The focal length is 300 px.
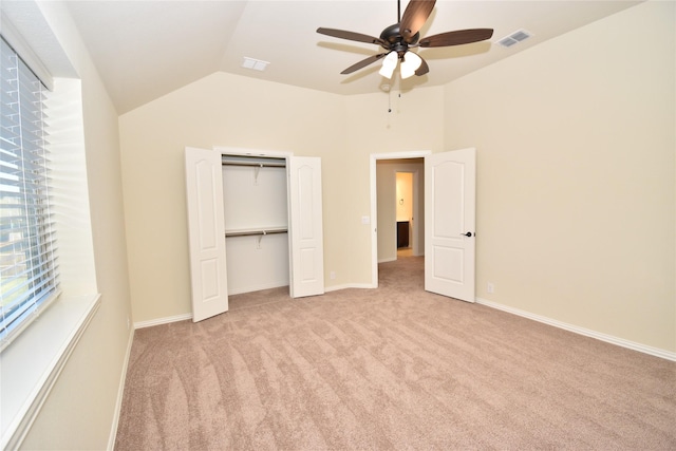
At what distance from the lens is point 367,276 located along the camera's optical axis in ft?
15.7

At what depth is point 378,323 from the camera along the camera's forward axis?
3.36m

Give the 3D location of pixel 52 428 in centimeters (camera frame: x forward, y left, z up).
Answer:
(100, 96, -68)

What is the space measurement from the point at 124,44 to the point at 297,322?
9.64 feet

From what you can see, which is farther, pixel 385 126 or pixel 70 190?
pixel 385 126

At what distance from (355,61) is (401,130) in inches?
53.4

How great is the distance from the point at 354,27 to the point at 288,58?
0.97m

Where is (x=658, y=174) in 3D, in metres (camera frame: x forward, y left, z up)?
(2.53, -2.72, 0.43)

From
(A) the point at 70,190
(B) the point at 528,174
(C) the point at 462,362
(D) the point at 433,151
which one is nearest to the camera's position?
(A) the point at 70,190

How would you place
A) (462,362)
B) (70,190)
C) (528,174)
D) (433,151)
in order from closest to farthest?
(70,190)
(462,362)
(528,174)
(433,151)

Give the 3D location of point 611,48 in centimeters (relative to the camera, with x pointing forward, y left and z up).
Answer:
(272, -249, 162)

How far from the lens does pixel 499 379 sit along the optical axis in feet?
7.47

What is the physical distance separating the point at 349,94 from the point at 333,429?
4.28m

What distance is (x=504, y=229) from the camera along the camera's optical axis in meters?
3.69

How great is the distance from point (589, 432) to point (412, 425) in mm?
1031

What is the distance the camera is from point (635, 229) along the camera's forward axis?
266 cm

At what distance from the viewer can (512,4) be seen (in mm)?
2506

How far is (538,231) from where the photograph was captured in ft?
11.0

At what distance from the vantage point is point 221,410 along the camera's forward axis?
6.60 ft

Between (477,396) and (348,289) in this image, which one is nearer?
(477,396)

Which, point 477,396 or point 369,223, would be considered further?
point 369,223

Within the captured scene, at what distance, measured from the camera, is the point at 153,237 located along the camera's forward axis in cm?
350

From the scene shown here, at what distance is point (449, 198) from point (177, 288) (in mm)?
3717
